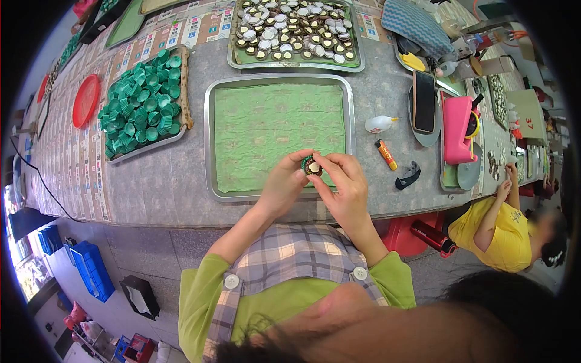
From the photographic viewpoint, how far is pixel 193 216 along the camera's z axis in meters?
0.39

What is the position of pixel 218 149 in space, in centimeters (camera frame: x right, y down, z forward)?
(-15.2, -8.7, 36.9)

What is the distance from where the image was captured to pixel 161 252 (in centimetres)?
117.4

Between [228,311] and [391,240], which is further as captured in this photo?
[391,240]

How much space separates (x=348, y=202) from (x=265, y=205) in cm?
13.7

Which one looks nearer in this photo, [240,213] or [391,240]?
[240,213]

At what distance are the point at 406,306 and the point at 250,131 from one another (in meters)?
0.43

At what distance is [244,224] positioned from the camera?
0.34 metres

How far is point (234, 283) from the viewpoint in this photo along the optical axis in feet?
0.78

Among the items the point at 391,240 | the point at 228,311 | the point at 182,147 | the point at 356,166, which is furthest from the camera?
the point at 391,240

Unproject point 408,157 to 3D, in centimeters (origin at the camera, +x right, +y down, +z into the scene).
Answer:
(29.6, -8.3, 39.1)

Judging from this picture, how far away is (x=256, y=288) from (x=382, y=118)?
374mm

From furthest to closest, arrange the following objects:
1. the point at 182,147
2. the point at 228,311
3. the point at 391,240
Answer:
the point at 391,240
the point at 182,147
the point at 228,311

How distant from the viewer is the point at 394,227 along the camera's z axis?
75.7cm

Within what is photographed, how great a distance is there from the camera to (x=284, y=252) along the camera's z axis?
0.28 meters

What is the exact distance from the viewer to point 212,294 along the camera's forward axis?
0.749ft

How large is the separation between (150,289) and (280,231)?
1860 mm

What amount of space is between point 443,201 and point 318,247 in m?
0.43

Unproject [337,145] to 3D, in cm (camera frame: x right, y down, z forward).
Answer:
(10.0, -9.5, 38.1)

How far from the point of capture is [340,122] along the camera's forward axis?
371 mm

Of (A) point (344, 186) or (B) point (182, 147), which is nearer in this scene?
(A) point (344, 186)

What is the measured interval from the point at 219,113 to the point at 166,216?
283mm

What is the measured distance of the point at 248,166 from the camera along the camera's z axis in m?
0.38
